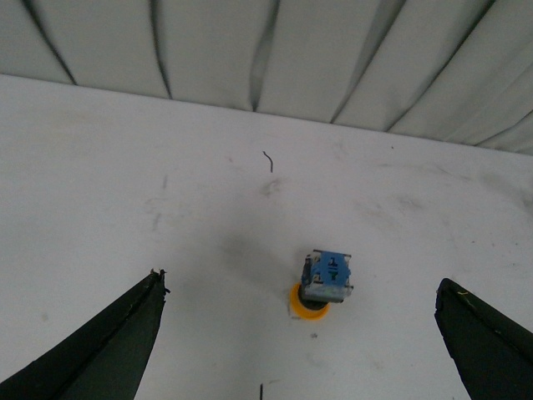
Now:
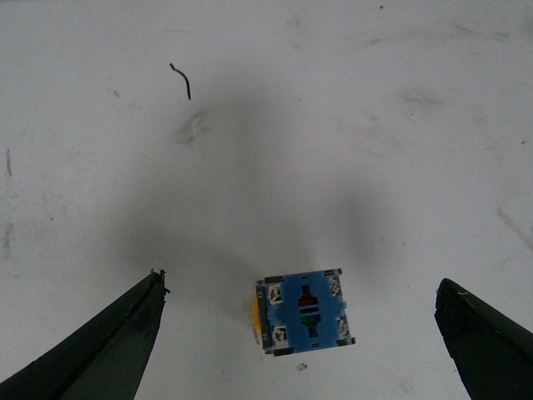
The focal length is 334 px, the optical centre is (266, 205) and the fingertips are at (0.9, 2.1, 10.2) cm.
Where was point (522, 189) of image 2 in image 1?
[469, 268]
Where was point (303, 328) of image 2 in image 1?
[329, 275]
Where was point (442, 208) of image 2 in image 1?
[415, 267]
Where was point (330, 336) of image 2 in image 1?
[341, 282]
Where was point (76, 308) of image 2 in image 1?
[186, 266]
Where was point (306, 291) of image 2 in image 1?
[332, 260]
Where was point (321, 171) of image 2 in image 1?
[342, 228]
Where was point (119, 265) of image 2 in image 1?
[215, 250]
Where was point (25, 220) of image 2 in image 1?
[168, 213]
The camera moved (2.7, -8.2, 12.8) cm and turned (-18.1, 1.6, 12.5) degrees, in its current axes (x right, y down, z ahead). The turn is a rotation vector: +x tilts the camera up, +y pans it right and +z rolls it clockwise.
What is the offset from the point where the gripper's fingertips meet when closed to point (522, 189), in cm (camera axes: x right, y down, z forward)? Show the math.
In image 1: (469, 268)
Lens distortion: small
With the camera's turn undone = (469, 268) rotated by (18.1, -1.6, -12.5) degrees = (456, 118)
Shift in y = 118 - 189 = -71 px
Pixels from centre = 118 - 205 = -87 px
Depth = (focal length · move down - pixels from centre · move ahead) / shift = (334 · (-8.2) - (-87) · 12.8) / (-71) = (-2738.8 - (-1113.6)) / (-71) = -1625.2 / (-71) = 22.9 cm
Right of the camera ≈ 17.7 cm
Down from the camera ≈ -1.1 cm
From the fingertips = (right, down, depth) - fingertips = (17.7, -1.1, 22.9) - (0.9, 2.1, 10.2) = (16.8, -3.2, 12.7) cm
Between the fingers? no
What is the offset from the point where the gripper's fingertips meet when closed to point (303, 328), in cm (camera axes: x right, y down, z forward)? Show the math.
In image 1: (329, 275)
Lens distortion: small
With the camera's turn undone = (329, 275) rotated by (18.1, -1.6, -12.5) degrees = (321, 155)
Shift in y = 155 - 328 = -173 px
Pixels from centre = 155 - 205 = -50 px
Depth = (focal length · move down - pixels from centre · move ahead) / shift = (334 · (-8.2) - (-50) · 12.8) / (-173) = (-2738.8 - (-640)) / (-173) = -2098.8 / (-173) = 12.1 cm
Right of the camera = (x - centre x) · depth / focal length = (303 - 266) · 12.1 / 334 = 1.3 cm
Down from the camera = (y - centre y) · depth / focal length = (328 - 205) · 12.1 / 334 = 4.5 cm
From the fingertips = (right, down, depth) - fingertips = (1.3, 4.5, 12.1) - (0.9, 2.1, 10.2) = (0.4, 2.4, 1.9) cm
Between the fingers? no
